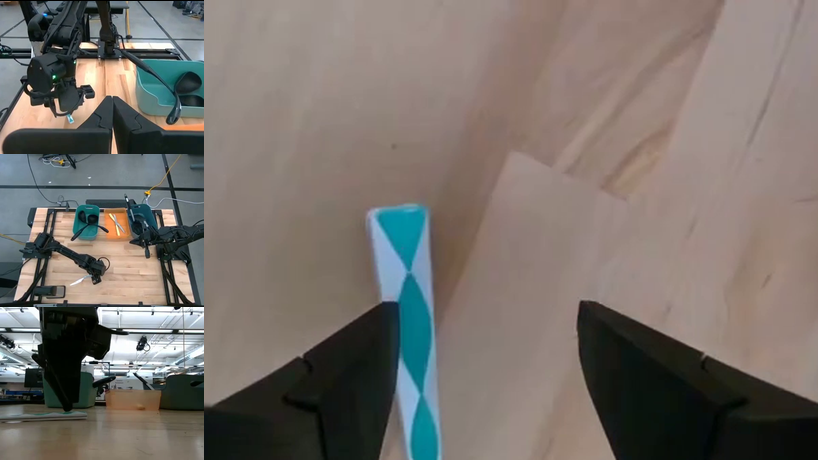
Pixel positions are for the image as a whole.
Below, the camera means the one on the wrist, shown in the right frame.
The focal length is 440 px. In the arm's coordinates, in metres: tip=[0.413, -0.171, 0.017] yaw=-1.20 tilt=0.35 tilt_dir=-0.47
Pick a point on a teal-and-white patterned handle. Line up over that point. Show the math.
Teal-and-white patterned handle: at (404, 284)
Spot straight below the gripper: (466, 305)
Error right in the image ≈ -0.019 m
Error up in the image ≈ 0.009 m
Image right, in the arm's axes = (cos(yaw), sin(yaw)) = (cos(-1.20), sin(-1.20)) = (0.362, -0.932)
Image up, in the arm's axes = (-sin(yaw), cos(yaw)) = (0.932, 0.362)
Move = error right × image right + error up × image up = -0.019 × (0.362, -0.932) + 0.009 × (0.932, 0.362) = (0.002, 0.021) m
Goal = tip + move = (0.413, -0.171) + (0.002, 0.021) = (0.415, -0.150) m
Distance to move = √(0.002² + 0.021²) = 0.021 m
Lined up to begin with (within 0.02 m)? 0.021 ≥ 0.02, so no
